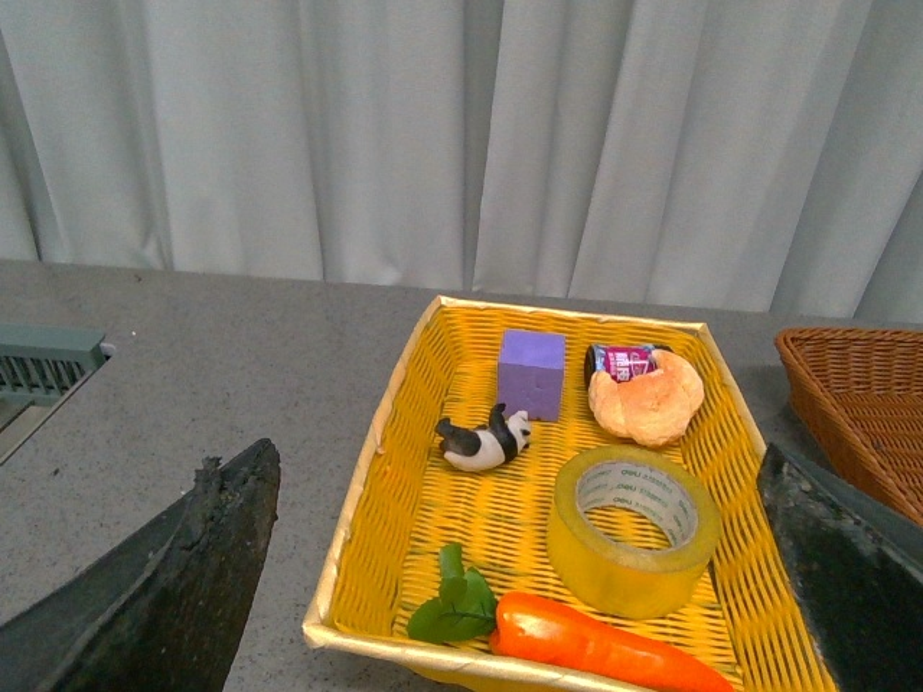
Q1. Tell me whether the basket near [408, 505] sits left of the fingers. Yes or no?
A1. Yes.

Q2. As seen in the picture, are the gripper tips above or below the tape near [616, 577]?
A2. Above.

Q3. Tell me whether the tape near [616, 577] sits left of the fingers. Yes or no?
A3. No.

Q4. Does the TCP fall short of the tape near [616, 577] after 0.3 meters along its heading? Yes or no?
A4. No.

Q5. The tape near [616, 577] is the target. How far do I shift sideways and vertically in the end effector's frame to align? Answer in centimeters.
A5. Right 8 centimeters; down 22 centimeters.

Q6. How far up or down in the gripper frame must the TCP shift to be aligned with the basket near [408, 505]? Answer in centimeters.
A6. Down 24 centimeters.

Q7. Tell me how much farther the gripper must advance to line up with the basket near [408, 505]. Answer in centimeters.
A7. Around 23 centimeters.

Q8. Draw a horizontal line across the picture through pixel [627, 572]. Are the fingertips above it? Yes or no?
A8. Yes.

